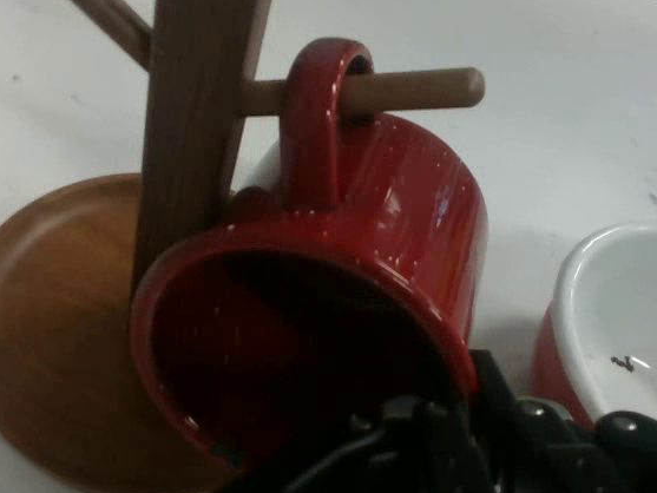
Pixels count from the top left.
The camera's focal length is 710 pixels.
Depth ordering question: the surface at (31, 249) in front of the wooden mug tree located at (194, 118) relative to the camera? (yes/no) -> no
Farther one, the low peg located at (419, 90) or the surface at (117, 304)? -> the surface at (117, 304)
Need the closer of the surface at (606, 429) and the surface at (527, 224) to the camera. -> the surface at (606, 429)
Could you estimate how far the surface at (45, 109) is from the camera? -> approximately 36.4 centimeters
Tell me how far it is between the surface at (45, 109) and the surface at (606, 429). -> approximately 31.8 centimeters
